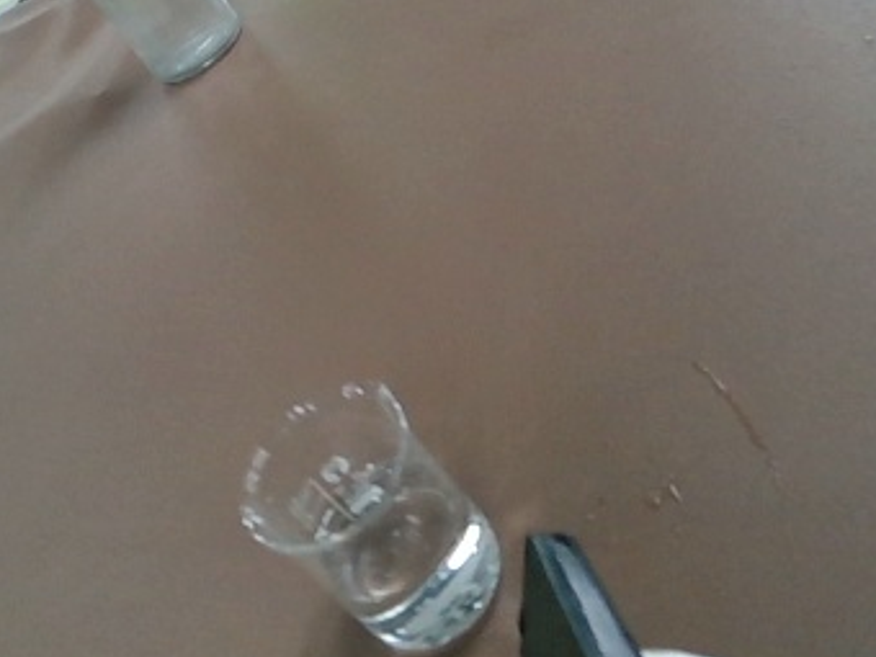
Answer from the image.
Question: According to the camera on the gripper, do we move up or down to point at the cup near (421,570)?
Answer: down

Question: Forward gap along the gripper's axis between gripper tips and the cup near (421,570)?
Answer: 3 inches

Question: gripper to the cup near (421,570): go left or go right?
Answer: right

